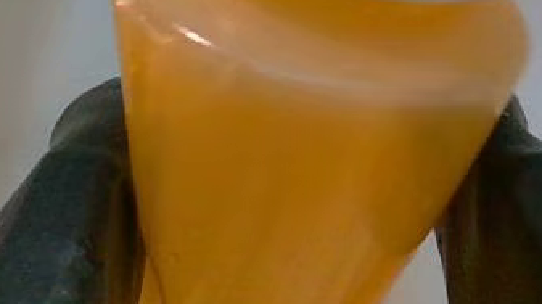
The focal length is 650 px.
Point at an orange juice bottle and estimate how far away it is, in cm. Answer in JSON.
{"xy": [324, 32], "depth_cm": 6.1}
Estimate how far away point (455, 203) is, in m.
0.080
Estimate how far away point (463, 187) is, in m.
0.077
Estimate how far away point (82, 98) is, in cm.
8.0
